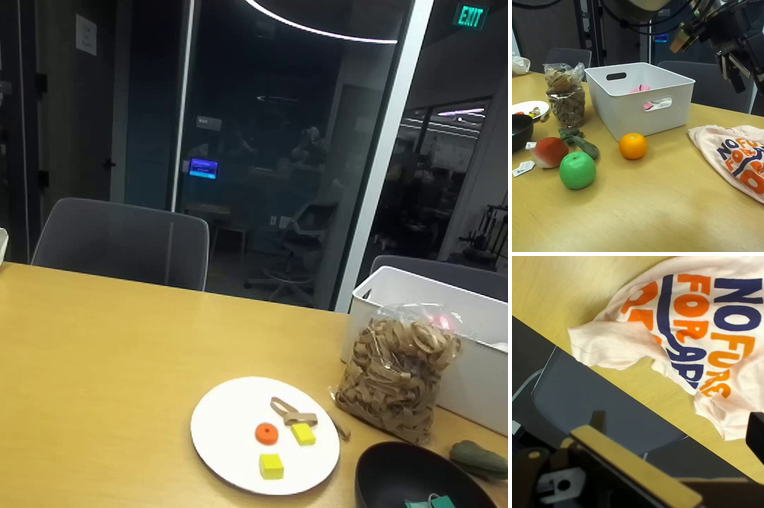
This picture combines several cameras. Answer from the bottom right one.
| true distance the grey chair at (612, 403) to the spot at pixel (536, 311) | 477 mm. |
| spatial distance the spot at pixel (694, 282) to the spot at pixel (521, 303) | 257 mm. |
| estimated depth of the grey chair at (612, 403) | 830 mm. |
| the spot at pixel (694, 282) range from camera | 294 mm. |
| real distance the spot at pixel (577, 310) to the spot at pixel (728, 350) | 209 mm. |
